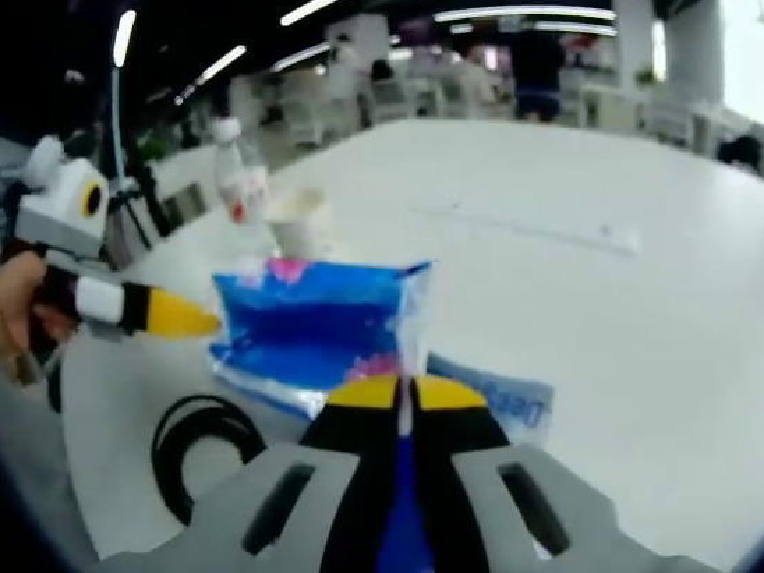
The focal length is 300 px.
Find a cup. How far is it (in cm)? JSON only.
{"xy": [293, 233], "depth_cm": 25.1}
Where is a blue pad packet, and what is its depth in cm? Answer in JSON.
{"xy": [314, 326], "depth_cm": 15.3}
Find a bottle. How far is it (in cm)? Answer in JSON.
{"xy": [240, 169], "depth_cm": 27.5}
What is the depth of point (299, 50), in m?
3.785
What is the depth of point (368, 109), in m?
2.916
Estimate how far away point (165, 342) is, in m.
0.239
